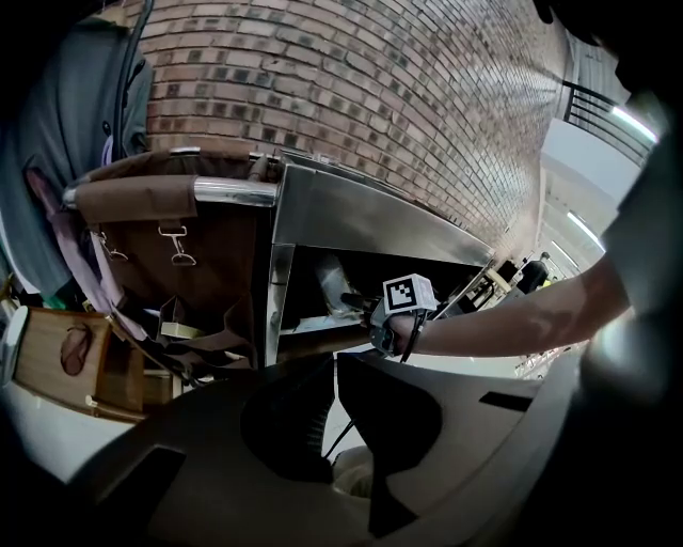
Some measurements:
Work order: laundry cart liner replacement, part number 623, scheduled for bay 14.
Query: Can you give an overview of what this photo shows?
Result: A fisheye view shows a person's arm reaching toward an open metal unit that stands against a brick wall. A brown fabric bag hangs on a metal frame to the left, with clothes beside it and a wooden piece of furniture below. Dark gripper parts fill the bottom of the view, and bright ceiling lights show at the right.
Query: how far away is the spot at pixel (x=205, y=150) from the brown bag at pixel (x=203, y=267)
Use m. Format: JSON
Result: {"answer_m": 0.432}
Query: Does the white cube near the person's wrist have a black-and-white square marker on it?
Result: Yes, a black-and-white square marker is on the cube.
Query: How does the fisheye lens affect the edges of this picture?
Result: The lens bends the scene and leaves the corners dark.
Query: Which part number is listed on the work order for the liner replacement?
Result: The part number listed is 623.
